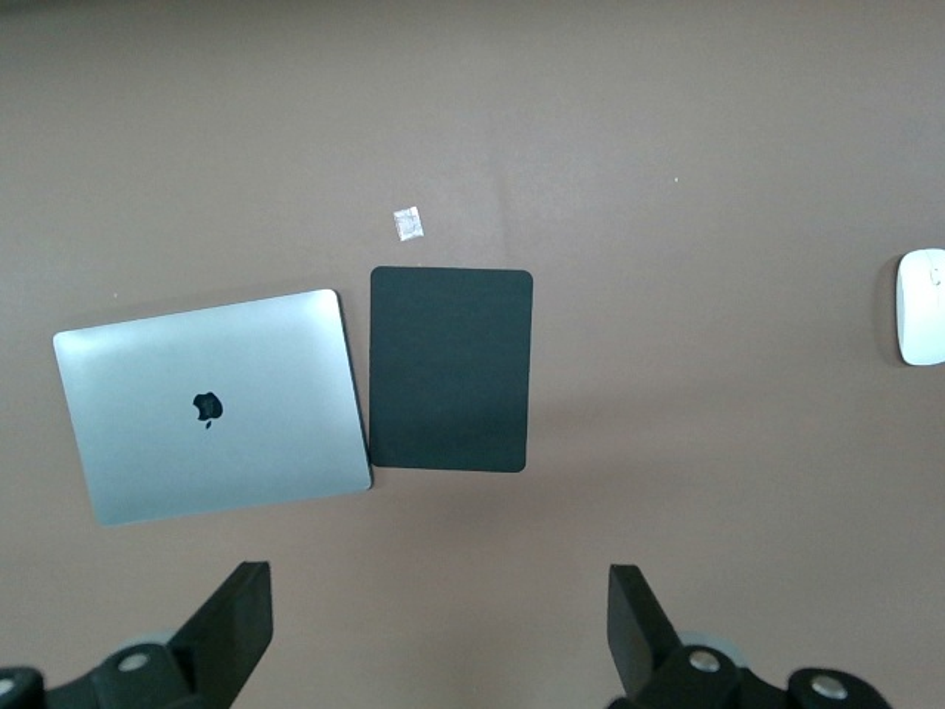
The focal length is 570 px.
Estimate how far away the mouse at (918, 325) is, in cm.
55.1
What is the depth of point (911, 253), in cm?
54.1
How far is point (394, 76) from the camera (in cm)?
55.2
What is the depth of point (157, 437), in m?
0.593
